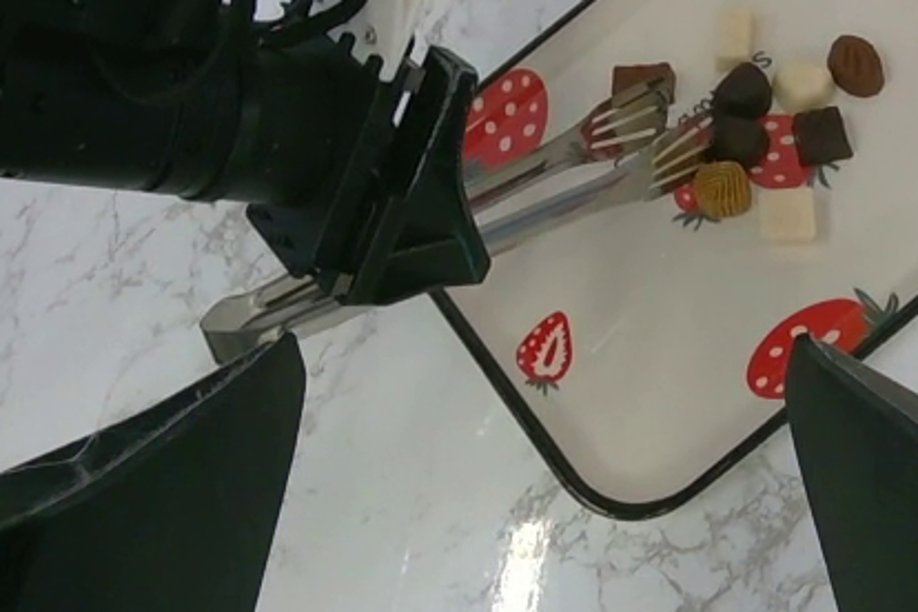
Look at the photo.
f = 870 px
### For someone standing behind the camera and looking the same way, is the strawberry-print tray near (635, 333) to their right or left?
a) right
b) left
a)

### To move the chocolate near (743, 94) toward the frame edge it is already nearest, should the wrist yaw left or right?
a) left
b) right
a)

